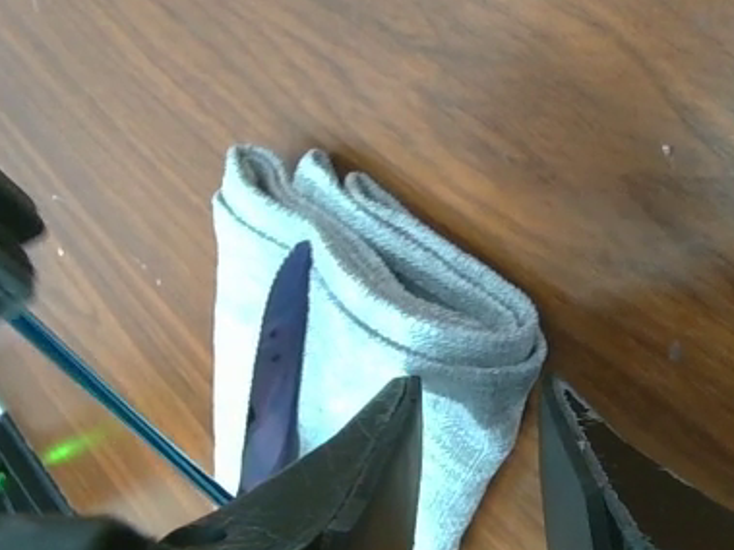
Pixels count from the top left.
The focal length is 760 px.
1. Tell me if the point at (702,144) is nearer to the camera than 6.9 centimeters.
No
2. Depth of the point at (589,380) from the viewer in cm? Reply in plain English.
14.4 centimeters, roughly.
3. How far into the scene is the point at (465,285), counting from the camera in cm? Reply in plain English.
The point at (465,285) sits about 15.1 centimeters away.
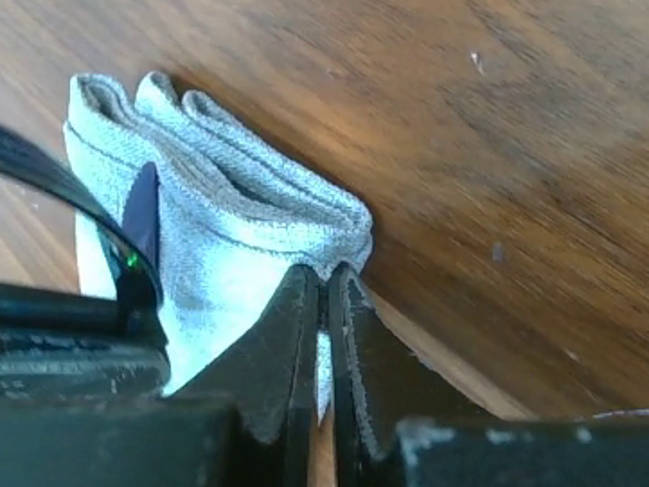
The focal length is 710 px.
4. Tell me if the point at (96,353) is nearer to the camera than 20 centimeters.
Yes
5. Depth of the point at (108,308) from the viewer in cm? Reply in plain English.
15.5 centimeters, roughly.
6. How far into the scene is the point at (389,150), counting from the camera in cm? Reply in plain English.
The point at (389,150) sits about 13.7 centimeters away.
